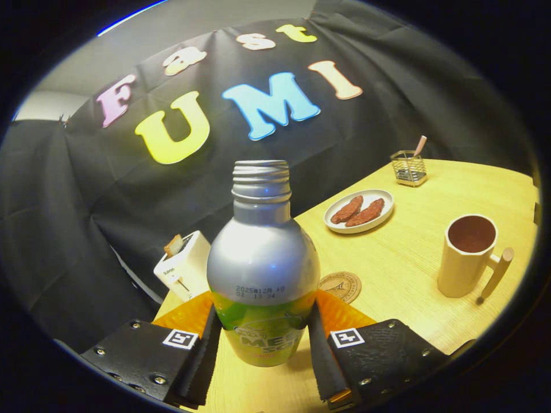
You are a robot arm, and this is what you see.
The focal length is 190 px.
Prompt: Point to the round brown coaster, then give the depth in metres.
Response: (340, 286), 0.309m

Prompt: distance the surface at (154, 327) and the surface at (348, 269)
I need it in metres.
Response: 0.368m

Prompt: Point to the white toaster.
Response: (182, 265)

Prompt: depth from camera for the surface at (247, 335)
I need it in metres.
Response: 0.088m

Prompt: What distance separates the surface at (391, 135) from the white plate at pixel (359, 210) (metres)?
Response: 0.607m

